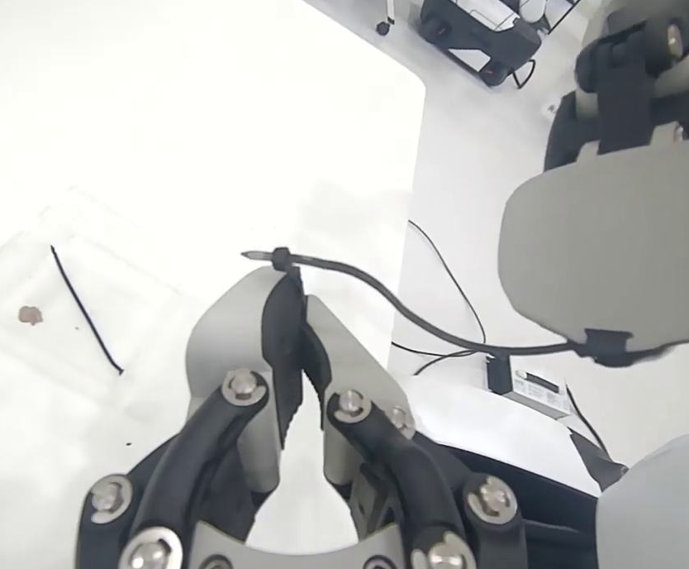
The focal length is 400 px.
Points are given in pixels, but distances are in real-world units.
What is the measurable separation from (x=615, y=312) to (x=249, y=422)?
83mm

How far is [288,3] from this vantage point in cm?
54.5

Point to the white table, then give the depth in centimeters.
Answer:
[9,67], 28.1 centimeters

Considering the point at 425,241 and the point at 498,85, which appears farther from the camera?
the point at 498,85

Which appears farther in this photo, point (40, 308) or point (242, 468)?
point (40, 308)

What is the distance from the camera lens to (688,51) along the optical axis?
9.7cm

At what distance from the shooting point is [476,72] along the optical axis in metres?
2.441

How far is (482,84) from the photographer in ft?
8.074

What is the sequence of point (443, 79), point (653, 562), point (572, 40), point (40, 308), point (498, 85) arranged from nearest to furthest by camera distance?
point (40, 308)
point (653, 562)
point (443, 79)
point (498, 85)
point (572, 40)

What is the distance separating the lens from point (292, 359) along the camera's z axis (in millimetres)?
113

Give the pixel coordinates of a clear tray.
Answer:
(116, 265)

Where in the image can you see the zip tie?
[339,265]

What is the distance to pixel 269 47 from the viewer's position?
47.1cm

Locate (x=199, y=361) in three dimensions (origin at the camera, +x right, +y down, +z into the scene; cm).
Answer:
(-3.6, 1.9, 9.5)

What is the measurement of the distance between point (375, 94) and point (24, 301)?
1.552 feet

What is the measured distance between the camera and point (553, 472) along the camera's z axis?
0.674 meters

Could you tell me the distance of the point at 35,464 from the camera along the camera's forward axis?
0.179 meters

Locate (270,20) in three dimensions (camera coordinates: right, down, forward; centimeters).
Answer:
(-9.4, -34.0, 50.1)

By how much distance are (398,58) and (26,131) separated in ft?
7.110

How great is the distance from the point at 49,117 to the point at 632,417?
6.538ft
